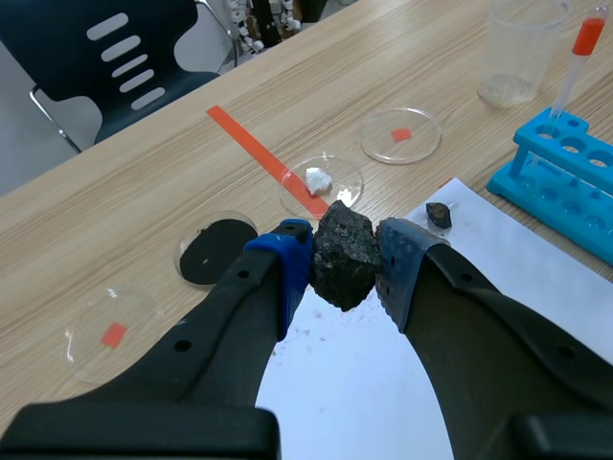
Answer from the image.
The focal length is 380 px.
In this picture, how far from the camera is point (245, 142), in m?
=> Approximately 0.476 meters
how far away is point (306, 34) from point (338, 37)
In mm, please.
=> Approximately 55 millimeters
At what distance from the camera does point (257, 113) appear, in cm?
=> Approximately 50.7 centimeters
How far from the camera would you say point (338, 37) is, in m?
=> Approximately 0.585 meters
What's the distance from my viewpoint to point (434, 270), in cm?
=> Approximately 9.8 centimeters
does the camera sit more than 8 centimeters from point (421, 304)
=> Yep
